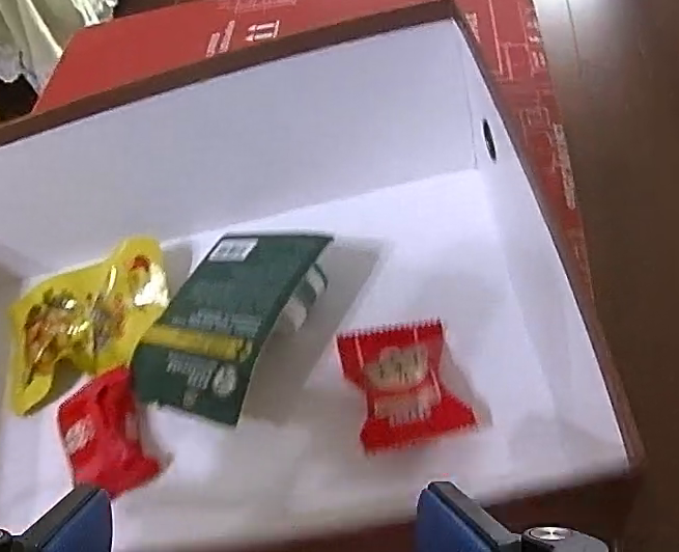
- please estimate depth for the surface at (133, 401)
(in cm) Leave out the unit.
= 37
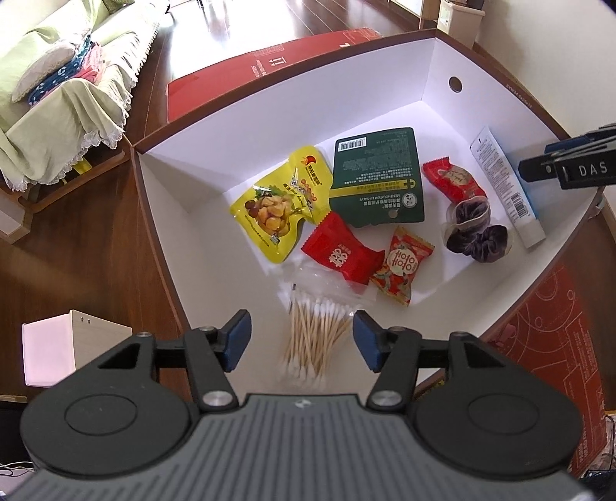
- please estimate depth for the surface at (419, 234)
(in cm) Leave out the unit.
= 25
